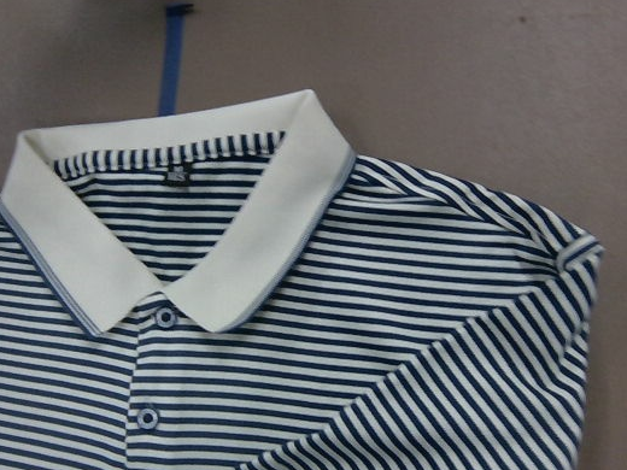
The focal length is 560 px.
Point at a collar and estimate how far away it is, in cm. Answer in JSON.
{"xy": [88, 266], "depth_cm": 29.1}
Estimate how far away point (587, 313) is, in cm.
24.2
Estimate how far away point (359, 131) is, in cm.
28.9
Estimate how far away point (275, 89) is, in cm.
30.0
